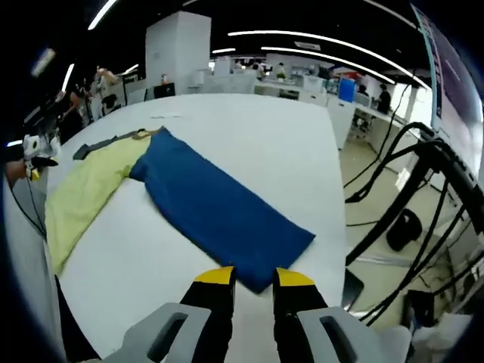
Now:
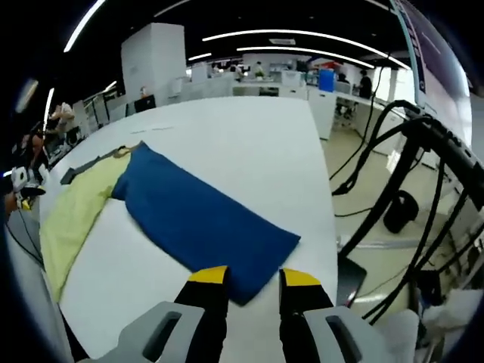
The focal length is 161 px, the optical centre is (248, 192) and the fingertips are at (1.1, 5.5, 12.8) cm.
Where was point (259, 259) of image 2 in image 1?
[275, 253]
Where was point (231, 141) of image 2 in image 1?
[252, 138]
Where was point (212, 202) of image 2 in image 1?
[231, 194]
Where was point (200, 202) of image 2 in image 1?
[222, 192]
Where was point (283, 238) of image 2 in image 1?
[298, 235]
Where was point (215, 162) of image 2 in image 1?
[236, 155]
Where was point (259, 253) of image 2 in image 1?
[275, 247]
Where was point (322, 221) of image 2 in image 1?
[335, 225]
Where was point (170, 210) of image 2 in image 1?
[191, 197]
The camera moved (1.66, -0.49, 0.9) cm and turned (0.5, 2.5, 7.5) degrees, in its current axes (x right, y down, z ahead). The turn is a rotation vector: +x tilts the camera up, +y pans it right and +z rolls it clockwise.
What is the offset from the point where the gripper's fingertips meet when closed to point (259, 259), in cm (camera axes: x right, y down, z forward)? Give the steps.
Match in image 1: (275, 253)
Lens distortion: too large to triangulate
Depth by eye ≈ 13.0 cm
Right of the camera ≈ 0.9 cm
Down from the camera ≈ 5.8 cm
From the fingertips = (right, down, depth) − fingertips = (0.9, 5.8, 13.0) − (1.1, 5.5, 12.8) = (-0.2, 0.3, 0.2) cm
Would the fingertips close on that exact spot? yes
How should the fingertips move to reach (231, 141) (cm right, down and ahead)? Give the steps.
Match in image 1: (252, 138)
Lens distortion: small
Without the rotation = (252, 138) rotated by (-0.5, -2.5, -7.5) degrees = (238, 140)
Parallax in x = 238 − 231 = 7 px, too small to triangulate
Depth by eye ≈ 32.2 cm
Right of the camera ≈ -3.7 cm
Down from the camera ≈ -10.6 cm
From the fingertips = (right, down, depth) − fingertips = (-3.7, -10.6, 32.2) − (1.1, 5.5, 12.8) = (-4.8, -16.1, 19.4) cm
Would the fingertips close on that exact spot? no
